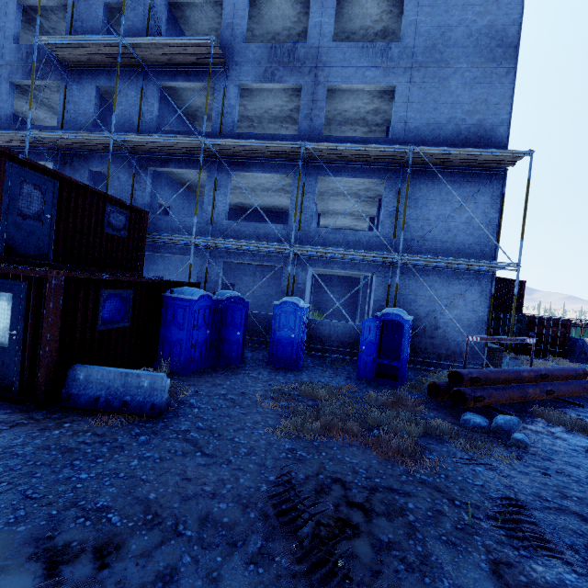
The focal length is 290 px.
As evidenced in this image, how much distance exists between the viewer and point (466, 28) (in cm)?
1204

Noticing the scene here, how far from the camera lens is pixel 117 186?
14.1 metres

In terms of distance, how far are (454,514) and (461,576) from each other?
94 centimetres

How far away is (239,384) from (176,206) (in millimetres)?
13194

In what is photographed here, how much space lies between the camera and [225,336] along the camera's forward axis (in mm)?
9578

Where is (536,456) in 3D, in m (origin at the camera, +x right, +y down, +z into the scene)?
(4.69, 3.14, 5.70)

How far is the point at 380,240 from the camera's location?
1250cm

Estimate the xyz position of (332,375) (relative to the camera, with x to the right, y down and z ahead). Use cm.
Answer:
(128, 272, 984)

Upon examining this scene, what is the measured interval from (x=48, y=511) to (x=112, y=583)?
4.17 feet

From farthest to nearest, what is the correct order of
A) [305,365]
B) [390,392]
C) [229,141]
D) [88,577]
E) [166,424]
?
1. [229,141]
2. [305,365]
3. [390,392]
4. [166,424]
5. [88,577]

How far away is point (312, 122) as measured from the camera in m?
12.9

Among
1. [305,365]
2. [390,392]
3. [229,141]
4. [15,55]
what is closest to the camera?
[390,392]

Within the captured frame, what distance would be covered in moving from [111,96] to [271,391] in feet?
60.3

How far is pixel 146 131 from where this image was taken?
13875 millimetres

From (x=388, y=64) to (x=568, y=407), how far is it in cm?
1432

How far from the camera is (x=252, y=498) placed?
380 cm

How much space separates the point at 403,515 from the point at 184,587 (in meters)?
2.63

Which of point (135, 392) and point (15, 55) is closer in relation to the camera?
point (135, 392)

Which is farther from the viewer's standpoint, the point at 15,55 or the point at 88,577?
the point at 15,55

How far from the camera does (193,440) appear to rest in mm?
4992

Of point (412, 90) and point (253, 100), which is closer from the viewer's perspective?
point (412, 90)

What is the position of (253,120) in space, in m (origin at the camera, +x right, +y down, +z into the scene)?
(-2.37, -10.06, 17.08)

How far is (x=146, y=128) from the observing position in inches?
546
